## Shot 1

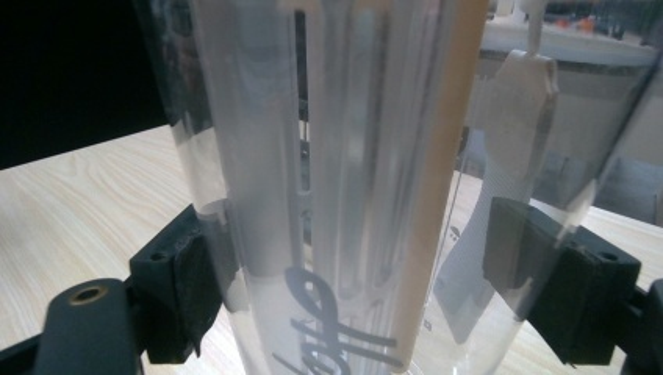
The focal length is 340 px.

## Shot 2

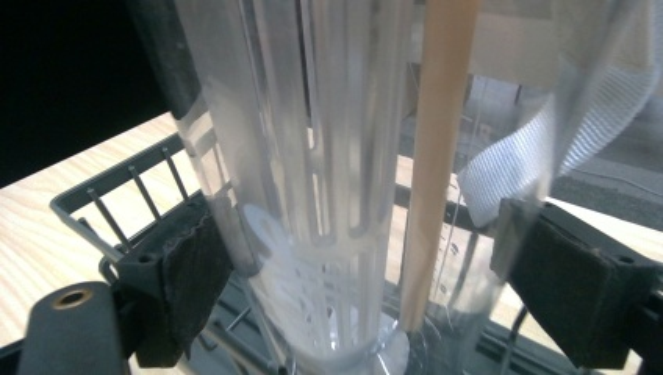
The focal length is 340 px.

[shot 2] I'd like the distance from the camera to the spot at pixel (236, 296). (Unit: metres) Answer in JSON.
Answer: {"value_m": 0.229}
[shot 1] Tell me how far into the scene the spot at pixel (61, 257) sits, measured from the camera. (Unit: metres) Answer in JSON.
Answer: {"value_m": 0.304}
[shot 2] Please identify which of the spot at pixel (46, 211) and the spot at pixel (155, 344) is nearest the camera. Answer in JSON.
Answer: {"value": "spot at pixel (155, 344)"}
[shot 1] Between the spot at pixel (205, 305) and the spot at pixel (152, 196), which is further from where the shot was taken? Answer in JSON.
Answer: {"value": "spot at pixel (152, 196)"}
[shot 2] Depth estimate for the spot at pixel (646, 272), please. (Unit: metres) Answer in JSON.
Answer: {"value_m": 0.061}
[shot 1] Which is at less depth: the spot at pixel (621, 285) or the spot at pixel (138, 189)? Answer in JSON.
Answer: {"value": "spot at pixel (621, 285)"}
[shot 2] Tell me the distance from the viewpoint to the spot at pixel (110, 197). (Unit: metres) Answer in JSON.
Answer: {"value_m": 0.309}
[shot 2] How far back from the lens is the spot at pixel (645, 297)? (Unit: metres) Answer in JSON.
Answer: {"value_m": 0.063}
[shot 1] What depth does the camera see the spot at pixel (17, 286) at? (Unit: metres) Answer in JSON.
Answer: {"value_m": 0.276}
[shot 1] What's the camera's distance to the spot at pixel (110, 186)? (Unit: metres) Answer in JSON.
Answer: {"value_m": 0.407}
